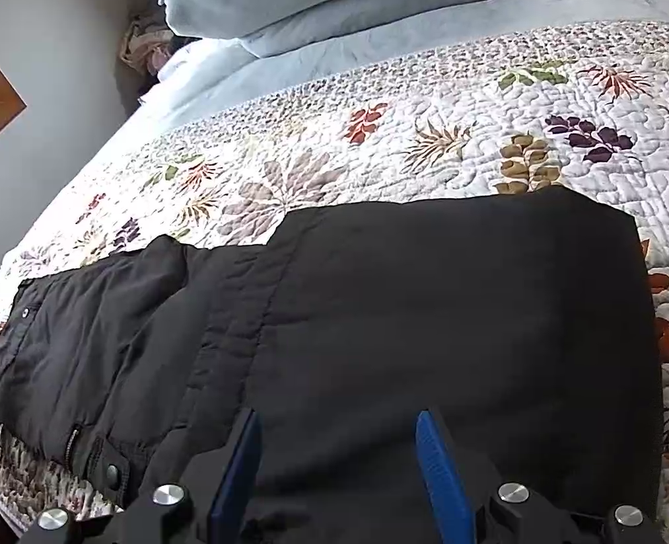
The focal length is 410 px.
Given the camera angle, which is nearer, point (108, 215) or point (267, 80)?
point (108, 215)

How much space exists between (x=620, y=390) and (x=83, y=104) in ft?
7.101

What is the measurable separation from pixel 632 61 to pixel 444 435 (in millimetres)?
536

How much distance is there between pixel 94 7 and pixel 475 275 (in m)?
2.403

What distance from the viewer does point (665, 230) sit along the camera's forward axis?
20.6 centimetres

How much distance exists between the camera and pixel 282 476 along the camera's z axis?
0.161 m

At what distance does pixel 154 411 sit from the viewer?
25.1cm

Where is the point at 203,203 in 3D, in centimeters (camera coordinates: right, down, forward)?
(-17.8, -9.6, 53.1)

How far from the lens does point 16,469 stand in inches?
12.31

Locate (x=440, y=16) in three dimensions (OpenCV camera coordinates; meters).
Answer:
(0.226, -0.560, 0.733)

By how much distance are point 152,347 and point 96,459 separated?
4.02 inches

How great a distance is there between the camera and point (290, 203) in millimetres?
437

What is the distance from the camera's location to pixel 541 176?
0.955 feet

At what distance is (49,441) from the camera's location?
28.2cm

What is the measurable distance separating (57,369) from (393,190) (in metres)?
0.377

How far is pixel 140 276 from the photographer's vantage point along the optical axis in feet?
1.231

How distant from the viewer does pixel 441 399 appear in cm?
15.4

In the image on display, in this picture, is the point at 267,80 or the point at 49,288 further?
the point at 267,80

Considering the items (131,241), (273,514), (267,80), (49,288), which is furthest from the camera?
(267,80)

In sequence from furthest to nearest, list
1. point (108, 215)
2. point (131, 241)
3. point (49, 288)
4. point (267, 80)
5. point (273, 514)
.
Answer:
point (267, 80)
point (108, 215)
point (131, 241)
point (49, 288)
point (273, 514)

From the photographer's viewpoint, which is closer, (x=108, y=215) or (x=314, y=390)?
(x=314, y=390)

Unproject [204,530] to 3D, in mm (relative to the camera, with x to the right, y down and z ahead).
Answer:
(-26, 50, 65)

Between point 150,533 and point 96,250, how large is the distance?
63.0cm
